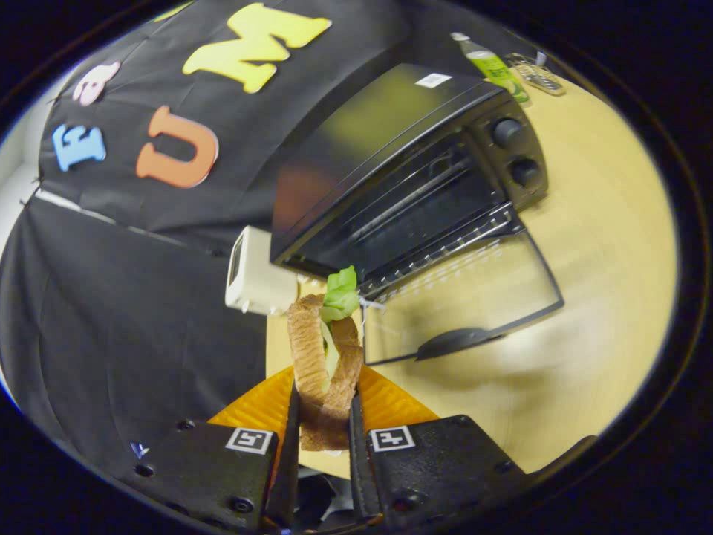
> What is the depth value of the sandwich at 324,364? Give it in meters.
About 0.109 m.
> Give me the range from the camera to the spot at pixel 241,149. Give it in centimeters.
Estimated at 57.5 cm.
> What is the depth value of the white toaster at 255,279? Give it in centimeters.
I'd estimate 50.3 cm.
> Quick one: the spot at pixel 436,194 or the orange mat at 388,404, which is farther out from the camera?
I think the spot at pixel 436,194.
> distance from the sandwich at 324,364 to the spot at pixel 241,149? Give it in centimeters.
Estimated: 73.4 cm.
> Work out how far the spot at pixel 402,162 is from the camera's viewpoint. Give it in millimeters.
187 mm, roughly.
